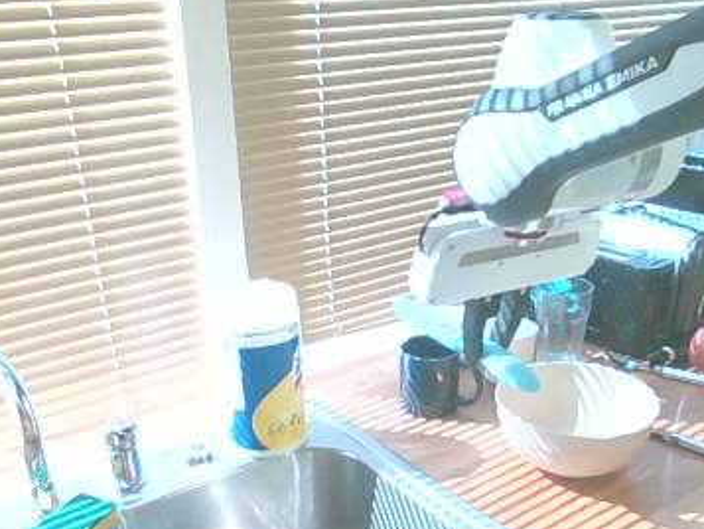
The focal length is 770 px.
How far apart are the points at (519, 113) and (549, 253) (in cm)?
25.1
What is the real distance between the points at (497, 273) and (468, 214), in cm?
7.1
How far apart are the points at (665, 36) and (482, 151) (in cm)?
14.9
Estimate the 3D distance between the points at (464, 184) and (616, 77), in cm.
14.8
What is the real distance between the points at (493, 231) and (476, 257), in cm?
2.9
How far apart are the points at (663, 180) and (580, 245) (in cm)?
17.4
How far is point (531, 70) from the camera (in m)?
0.623
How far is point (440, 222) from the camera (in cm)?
69.8
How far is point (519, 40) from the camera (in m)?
0.628
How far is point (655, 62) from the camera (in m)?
0.433
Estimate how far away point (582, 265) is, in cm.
77.4
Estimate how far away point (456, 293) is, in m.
0.734
